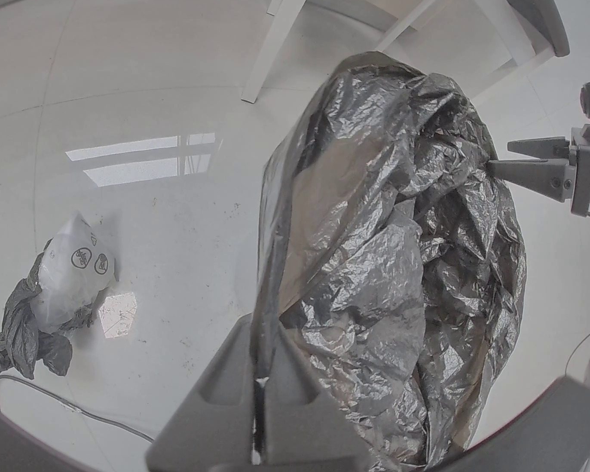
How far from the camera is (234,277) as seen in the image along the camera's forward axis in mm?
312

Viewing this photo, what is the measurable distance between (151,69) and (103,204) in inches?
10.41

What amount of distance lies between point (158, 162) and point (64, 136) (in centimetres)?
16.6

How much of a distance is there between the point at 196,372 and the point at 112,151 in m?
0.342

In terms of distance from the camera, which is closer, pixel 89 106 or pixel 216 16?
pixel 89 106

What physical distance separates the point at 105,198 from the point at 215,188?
0.534 feet

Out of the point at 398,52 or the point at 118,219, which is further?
the point at 398,52

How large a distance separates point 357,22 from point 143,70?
0.883 meters

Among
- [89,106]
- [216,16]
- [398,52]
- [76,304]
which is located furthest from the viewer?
[398,52]

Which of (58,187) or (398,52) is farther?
(398,52)

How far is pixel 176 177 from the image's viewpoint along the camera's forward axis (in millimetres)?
286

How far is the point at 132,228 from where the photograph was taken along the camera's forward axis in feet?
0.818

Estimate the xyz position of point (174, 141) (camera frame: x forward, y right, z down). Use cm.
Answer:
(28.9, -18.4, -14.5)

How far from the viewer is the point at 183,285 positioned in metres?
0.276

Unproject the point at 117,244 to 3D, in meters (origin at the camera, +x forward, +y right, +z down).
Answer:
(0.238, -0.232, 0.019)

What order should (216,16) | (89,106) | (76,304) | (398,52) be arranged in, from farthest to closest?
(398,52) → (216,16) → (89,106) → (76,304)

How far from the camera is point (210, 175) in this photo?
0.313 meters

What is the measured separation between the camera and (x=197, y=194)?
299 millimetres

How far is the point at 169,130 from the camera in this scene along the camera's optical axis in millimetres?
286

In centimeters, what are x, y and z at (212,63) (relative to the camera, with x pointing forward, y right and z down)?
(33.5, -15.3, -33.9)

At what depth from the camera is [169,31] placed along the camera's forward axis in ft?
0.966

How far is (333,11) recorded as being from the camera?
0.589 metres

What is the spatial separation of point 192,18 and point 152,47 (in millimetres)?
148
